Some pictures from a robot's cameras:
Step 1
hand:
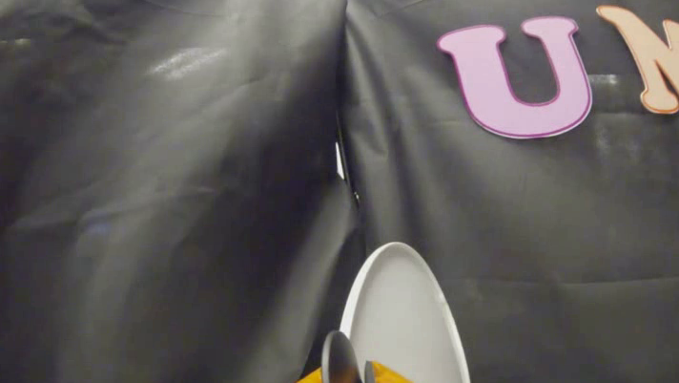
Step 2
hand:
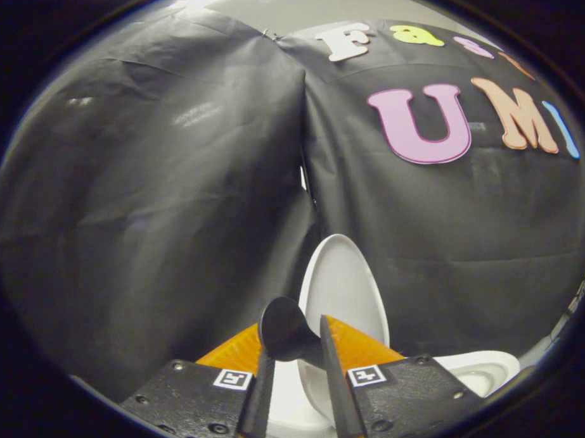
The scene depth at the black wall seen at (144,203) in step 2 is 23.0 centimeters.
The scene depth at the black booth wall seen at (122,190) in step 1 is 24.6 centimeters.
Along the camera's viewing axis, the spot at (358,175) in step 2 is 54.2 centimeters out.
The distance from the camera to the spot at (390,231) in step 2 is 50.8 centimeters.
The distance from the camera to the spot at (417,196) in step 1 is 56.1 centimeters.
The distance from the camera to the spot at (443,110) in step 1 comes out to 57.1 centimeters.
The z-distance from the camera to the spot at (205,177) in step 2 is 29.0 centimeters.
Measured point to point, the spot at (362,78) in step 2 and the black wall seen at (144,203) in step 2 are 79.4 centimeters apart.
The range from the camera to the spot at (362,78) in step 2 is 54.0 centimeters.
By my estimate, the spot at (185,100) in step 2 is 29.2 centimeters from the camera.
